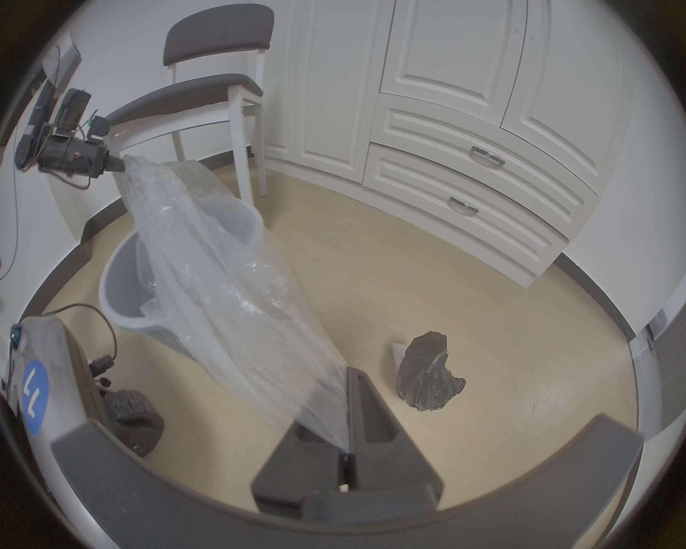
The distance between the camera and pixel x=237, y=415 comes out to 246mm.
The distance between the camera and pixel x=411, y=123 comes out to 475mm.
In camera coordinates, pixel x=385, y=292 has a depth of 470mm.
